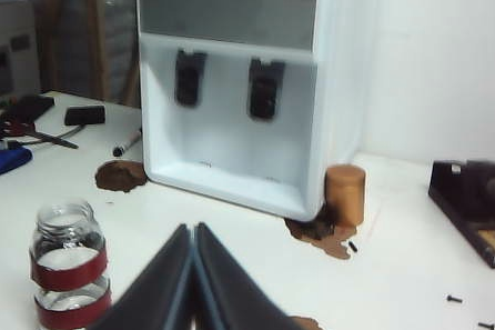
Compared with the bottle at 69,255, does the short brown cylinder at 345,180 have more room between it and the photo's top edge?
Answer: no
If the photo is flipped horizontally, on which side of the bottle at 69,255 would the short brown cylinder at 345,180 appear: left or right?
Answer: left
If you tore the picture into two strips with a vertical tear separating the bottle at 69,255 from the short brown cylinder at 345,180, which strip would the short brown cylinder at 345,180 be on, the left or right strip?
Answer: right
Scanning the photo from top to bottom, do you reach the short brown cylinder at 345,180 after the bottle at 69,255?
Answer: no
